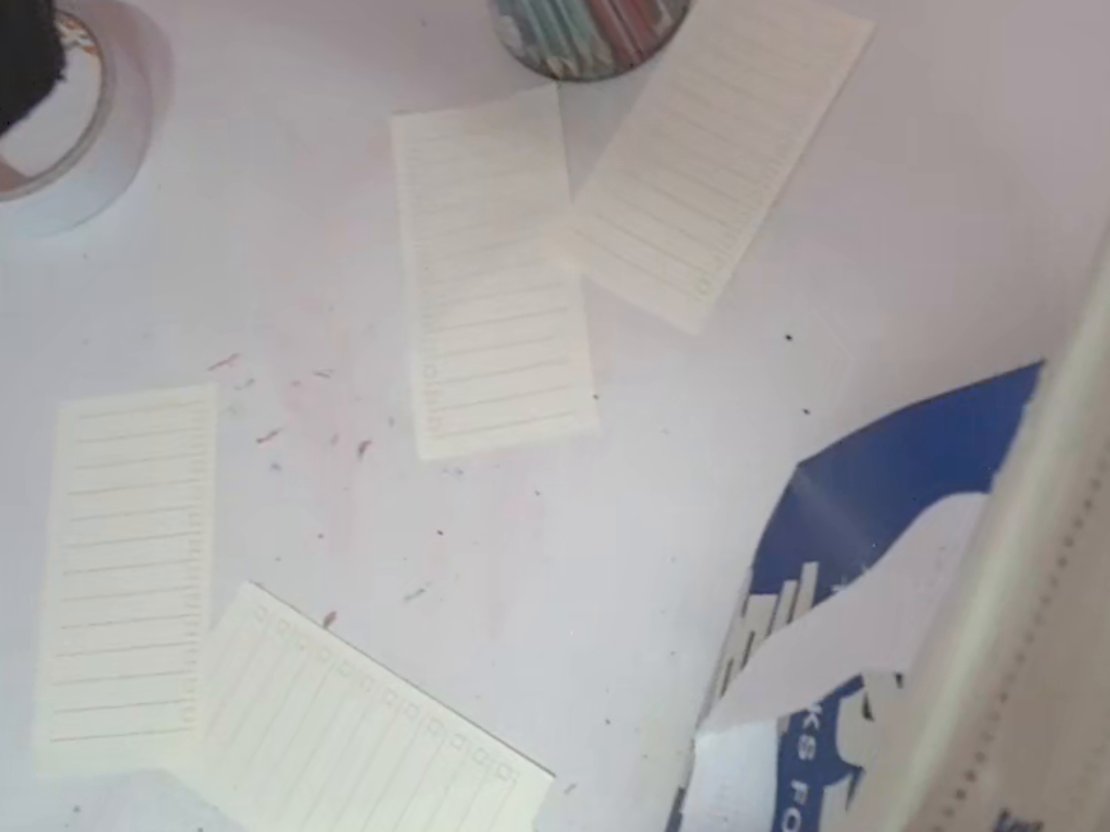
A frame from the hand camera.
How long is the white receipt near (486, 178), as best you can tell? 139 mm
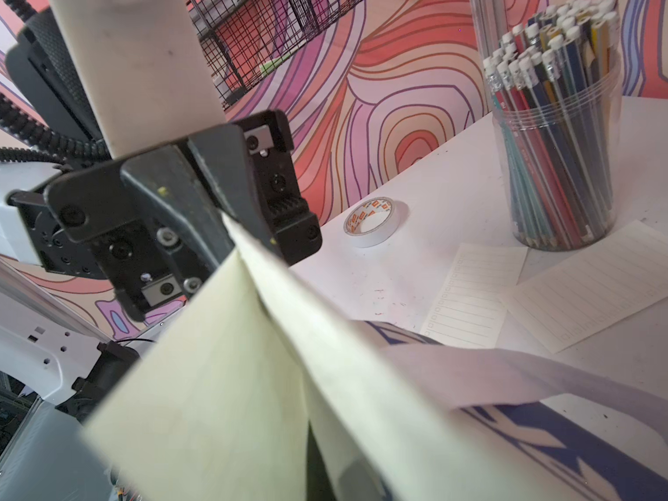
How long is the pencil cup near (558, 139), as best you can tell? 177 mm
